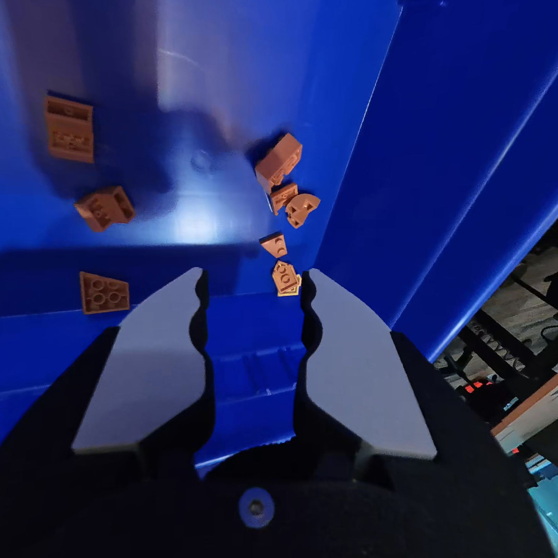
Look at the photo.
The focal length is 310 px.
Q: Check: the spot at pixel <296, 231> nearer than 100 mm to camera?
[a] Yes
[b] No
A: [b] No
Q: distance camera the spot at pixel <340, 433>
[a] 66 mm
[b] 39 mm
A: [a] 66 mm
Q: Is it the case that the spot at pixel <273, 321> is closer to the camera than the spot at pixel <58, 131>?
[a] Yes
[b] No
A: [b] No
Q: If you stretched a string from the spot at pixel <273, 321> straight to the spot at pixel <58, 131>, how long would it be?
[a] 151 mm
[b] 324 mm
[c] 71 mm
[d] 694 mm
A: [a] 151 mm
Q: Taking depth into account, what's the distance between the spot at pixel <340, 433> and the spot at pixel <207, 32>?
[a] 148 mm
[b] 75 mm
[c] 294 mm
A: [a] 148 mm
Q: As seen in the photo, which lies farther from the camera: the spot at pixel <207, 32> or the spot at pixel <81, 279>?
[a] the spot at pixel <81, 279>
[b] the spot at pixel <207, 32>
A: [a] the spot at pixel <81, 279>
